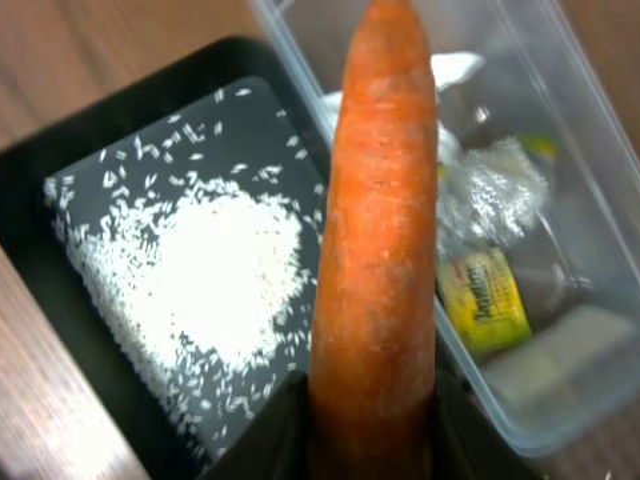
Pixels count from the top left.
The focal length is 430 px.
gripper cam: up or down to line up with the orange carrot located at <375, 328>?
up
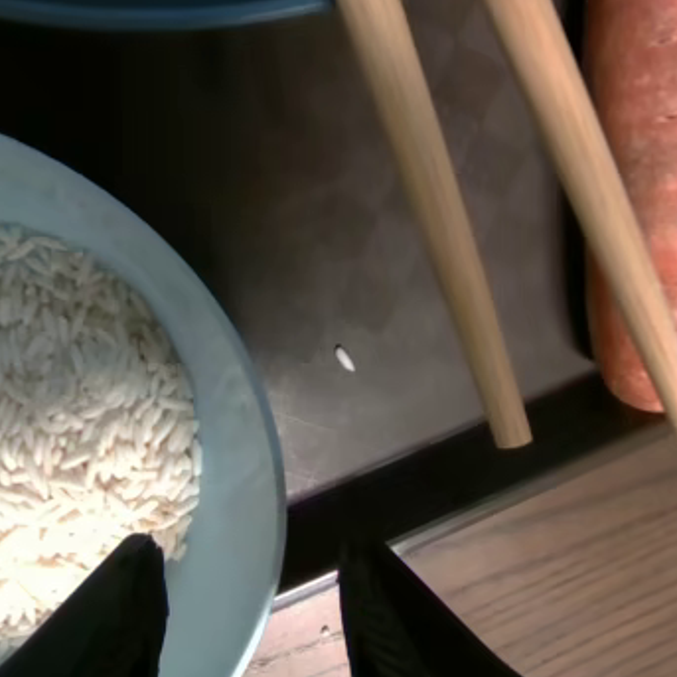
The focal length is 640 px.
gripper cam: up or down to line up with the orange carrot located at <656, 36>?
up
